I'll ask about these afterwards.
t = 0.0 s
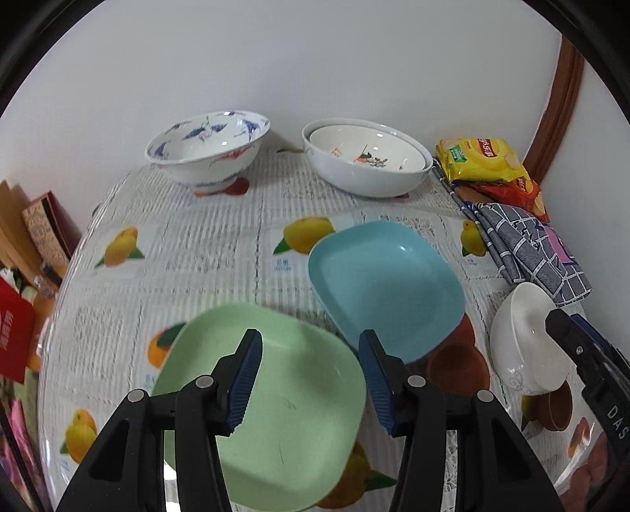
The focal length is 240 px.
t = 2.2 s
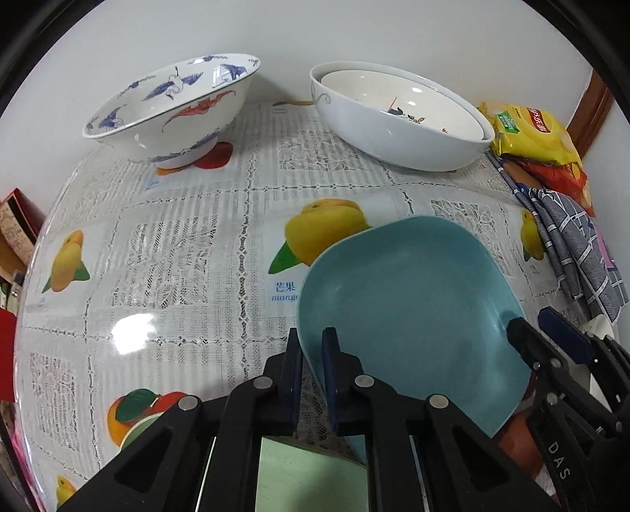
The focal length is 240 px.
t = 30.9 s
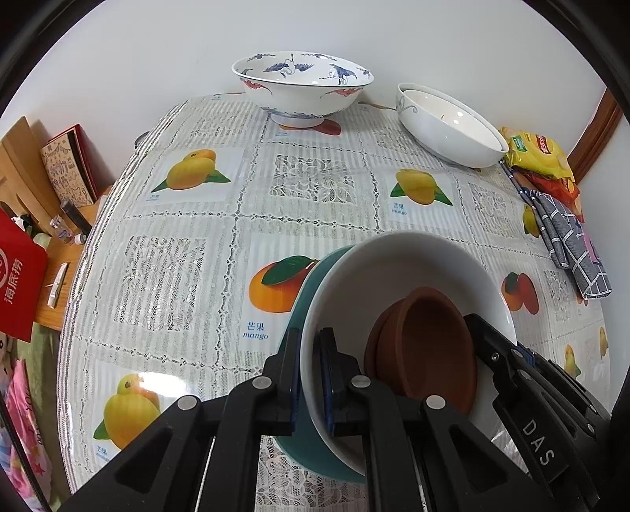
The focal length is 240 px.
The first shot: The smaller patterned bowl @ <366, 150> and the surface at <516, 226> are 28.7 cm apart.
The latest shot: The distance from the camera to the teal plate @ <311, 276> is 13.8 cm.
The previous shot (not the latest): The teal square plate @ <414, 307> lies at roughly 14.1 cm from the camera.
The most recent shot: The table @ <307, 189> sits 21.8 cm from the camera.
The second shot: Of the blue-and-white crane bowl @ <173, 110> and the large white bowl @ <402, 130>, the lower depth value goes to the blue-and-white crane bowl.
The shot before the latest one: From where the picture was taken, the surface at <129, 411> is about 10.1 cm away.
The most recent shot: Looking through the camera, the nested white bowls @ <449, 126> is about 21.3 cm away.
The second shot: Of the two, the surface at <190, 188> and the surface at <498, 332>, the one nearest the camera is the surface at <498, 332>.
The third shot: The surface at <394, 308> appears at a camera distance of 10.3 cm.
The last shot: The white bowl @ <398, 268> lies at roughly 12.9 cm from the camera.
